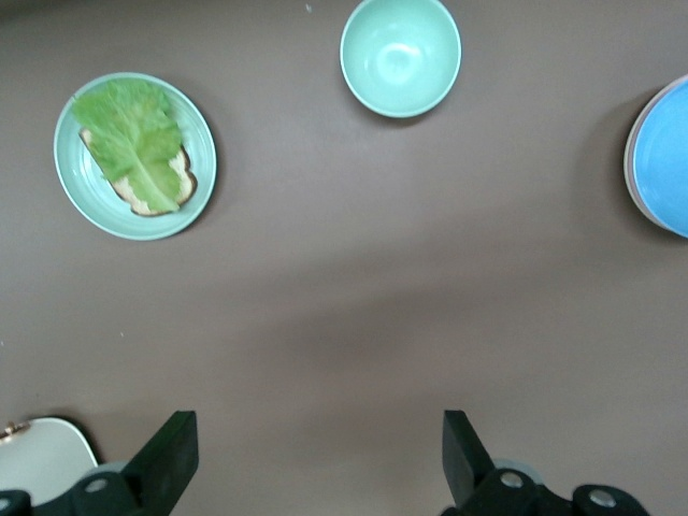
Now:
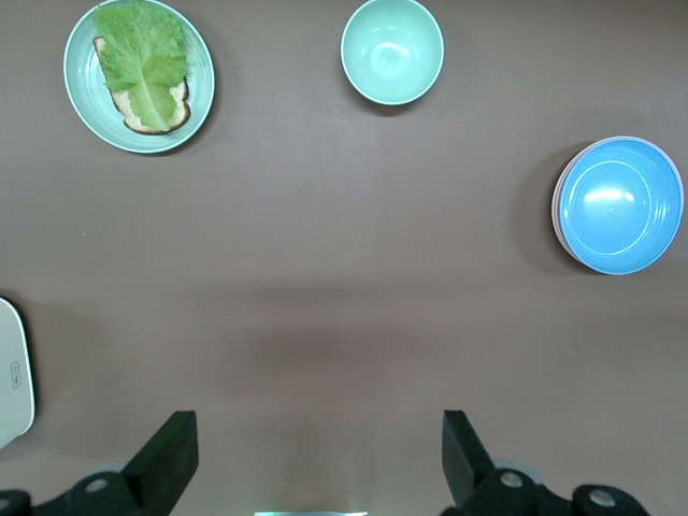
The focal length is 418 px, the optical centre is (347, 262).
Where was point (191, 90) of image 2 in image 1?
[192, 157]
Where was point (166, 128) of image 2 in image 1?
[174, 207]
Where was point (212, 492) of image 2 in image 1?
out of view
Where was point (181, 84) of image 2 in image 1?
[179, 153]
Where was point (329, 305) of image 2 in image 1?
[396, 347]
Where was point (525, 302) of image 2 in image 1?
[616, 290]
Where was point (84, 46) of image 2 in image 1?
[72, 143]
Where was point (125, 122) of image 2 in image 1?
[133, 209]
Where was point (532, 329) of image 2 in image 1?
[631, 318]
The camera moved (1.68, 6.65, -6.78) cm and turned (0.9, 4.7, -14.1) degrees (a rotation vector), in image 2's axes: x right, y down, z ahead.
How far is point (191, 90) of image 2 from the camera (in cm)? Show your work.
Match in image 1: (192, 157)
Lens distortion: small
Corrected for the turn = (192, 157) rotated by (-0.9, -4.7, 14.1) degrees = (184, 121)
Shift in y = 121 - 90 = 31 px
Pixels from centre = 121 - 262 = -141 px
Depth = (focal length * move down - pixels from centre * move ahead) / shift = (418 * 6.65 - (-141) * (-6.78)) / 31 = (2779.7 - 955.98) / 31 = 1823.72 / 31 = 58.8 cm
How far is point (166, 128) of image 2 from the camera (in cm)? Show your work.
Match in image 1: (174, 207)
Lens distortion: small
Corrected for the turn = (174, 207) rotated by (-0.9, -4.7, 14.1) degrees = (152, 166)
Shift in y = 166 - 128 = 38 px
Pixels from centre = 166 - 262 = -96 px
Depth = (focal length * move down - pixels from centre * move ahead) / shift = (418 * 6.65 - (-96) * (-6.78)) / 38 = (2779.7 - 650.88) / 38 = 2128.82 / 38 = 56.0 cm
